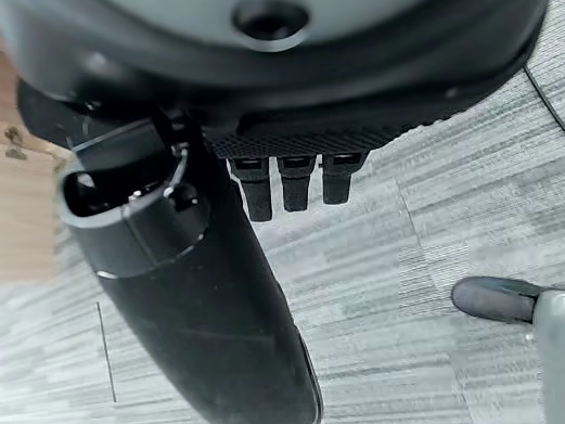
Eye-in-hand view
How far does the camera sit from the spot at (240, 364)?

~7.9 centimeters

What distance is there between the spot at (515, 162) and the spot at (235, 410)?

~61.4 centimeters

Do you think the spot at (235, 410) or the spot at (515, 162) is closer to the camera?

the spot at (235, 410)

